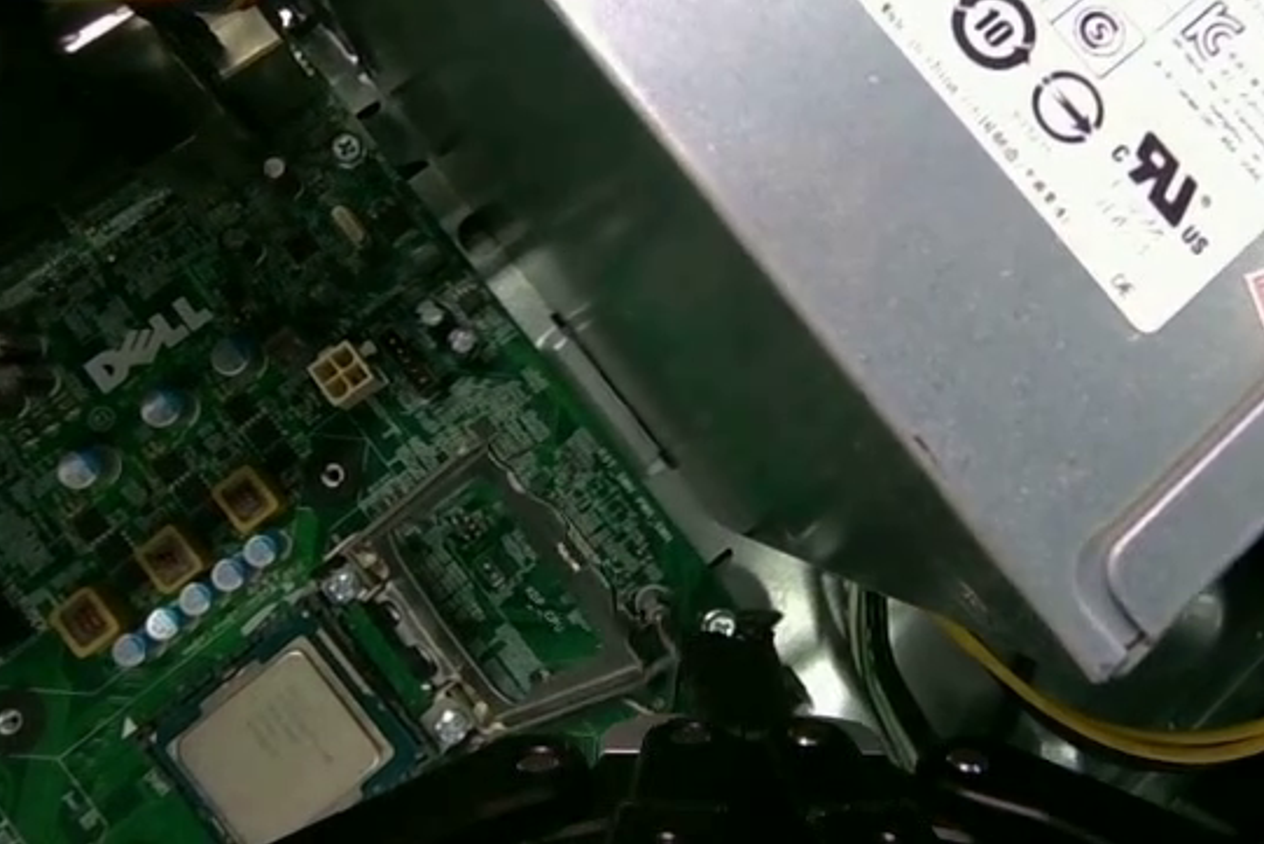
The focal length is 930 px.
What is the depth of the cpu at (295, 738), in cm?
17.2
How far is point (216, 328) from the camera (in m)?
0.195
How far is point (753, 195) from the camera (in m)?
0.066
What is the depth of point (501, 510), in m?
0.196
